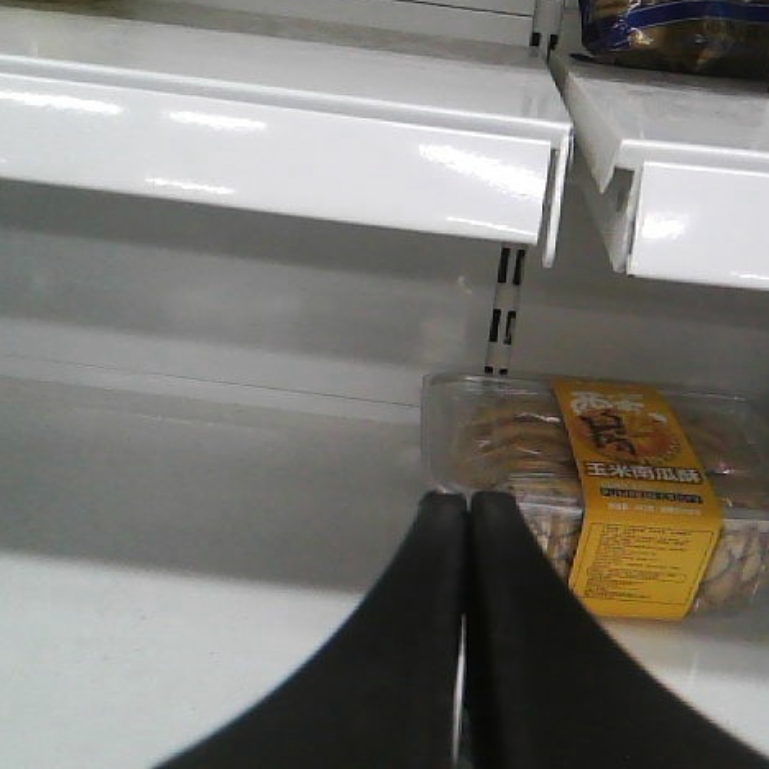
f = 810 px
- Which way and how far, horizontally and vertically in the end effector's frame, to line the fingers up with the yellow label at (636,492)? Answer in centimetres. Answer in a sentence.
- In the end effector's frame, pointing the fingers straight at the yellow label at (636,492) calls for a shift of 9.1 centimetres to the right and 15.6 centimetres down.
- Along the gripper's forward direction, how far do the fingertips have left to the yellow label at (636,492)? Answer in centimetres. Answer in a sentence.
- Depth-wise, along the approach, the yellow label at (636,492) lies in front of the fingers by 27.4 centimetres.
